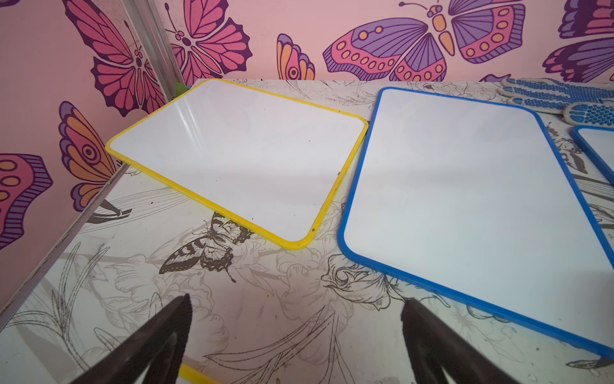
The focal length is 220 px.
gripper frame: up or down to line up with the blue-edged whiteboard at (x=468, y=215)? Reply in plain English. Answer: You'd move down.
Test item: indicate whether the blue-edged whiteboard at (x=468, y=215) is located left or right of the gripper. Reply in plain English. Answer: Right, judging by the image.
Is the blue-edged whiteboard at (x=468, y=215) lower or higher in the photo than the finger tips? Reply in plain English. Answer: The blue-edged whiteboard at (x=468, y=215) is higher in the photo.
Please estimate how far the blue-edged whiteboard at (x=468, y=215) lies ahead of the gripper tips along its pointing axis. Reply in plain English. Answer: 4.3 inches more.
